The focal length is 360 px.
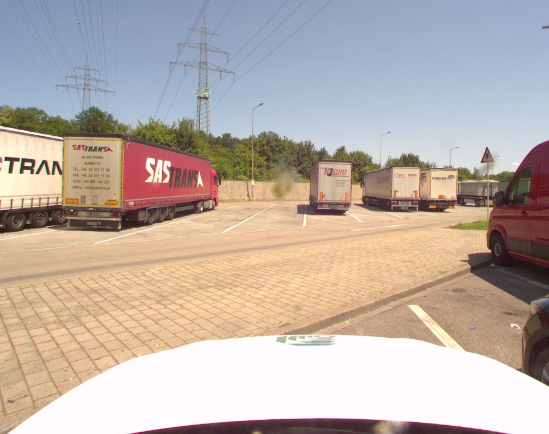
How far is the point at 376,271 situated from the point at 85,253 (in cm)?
801

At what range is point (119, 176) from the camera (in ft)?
49.6

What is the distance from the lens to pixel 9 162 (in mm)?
14896

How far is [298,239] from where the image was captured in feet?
41.8

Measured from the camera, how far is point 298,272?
6903mm

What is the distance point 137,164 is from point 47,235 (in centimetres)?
443

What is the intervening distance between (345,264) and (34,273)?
20.7ft

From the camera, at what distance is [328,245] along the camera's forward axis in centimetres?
1019

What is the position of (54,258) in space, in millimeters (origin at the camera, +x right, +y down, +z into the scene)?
(-5543, 1012, 9804)

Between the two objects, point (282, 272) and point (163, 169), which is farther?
point (163, 169)

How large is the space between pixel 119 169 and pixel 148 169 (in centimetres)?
265

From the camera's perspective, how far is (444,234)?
12.4 meters

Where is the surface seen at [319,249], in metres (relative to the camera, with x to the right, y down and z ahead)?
(1.20, 0.82, 9.51)

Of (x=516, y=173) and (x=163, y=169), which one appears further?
(x=163, y=169)

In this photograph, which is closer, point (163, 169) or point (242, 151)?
point (163, 169)

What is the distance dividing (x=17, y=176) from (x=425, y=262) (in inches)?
618

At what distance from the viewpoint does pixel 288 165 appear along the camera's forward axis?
57467mm

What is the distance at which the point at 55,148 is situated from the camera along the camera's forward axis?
1729 cm

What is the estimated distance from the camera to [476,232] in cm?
1294

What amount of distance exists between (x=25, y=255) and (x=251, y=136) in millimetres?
48242

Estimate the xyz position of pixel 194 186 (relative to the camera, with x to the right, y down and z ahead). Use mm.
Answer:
(-5200, -2012, 24653)

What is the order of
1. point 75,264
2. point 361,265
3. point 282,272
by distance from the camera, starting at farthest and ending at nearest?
point 75,264, point 361,265, point 282,272

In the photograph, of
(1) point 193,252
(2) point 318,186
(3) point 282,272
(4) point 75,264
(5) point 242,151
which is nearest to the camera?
(3) point 282,272
